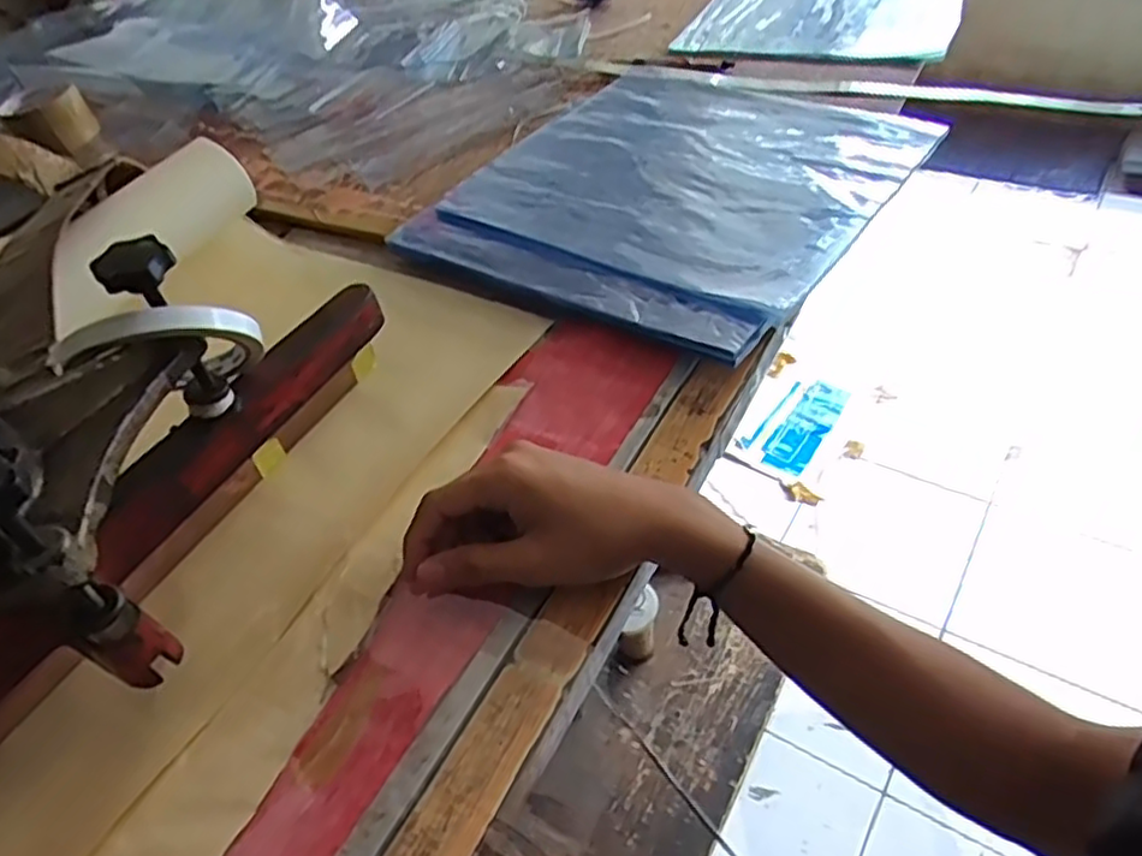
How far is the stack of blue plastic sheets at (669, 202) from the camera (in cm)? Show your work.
Endpoints: (390, 245), (947, 128)
Actual size ~ 46.5 cm
Size in the image = sqrt((947 - 390)**2 + (245 - 128)**2) = 569 px
Focal length ~ 780 px
Depth = focal length * actual size / size in the image = 780 * 46.5 / 569 = 63.7 cm
